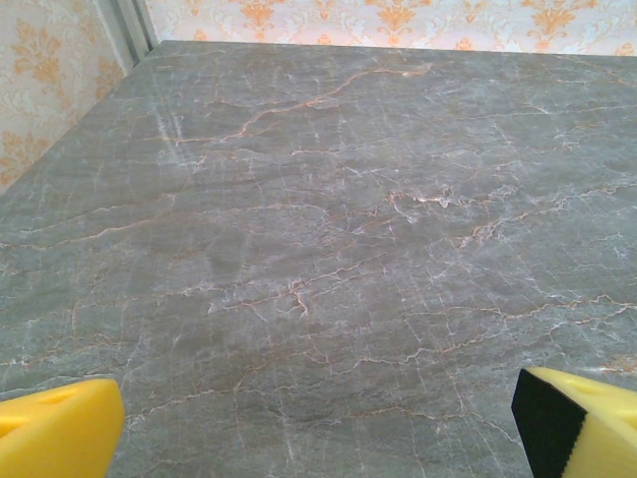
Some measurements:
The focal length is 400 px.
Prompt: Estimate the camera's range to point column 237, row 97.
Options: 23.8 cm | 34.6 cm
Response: 34.6 cm

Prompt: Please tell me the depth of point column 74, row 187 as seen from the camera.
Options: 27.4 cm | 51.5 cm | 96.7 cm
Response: 27.4 cm

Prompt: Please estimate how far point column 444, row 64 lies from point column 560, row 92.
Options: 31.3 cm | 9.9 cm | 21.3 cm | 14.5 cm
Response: 9.9 cm

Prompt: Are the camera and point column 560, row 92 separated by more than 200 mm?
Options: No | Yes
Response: Yes

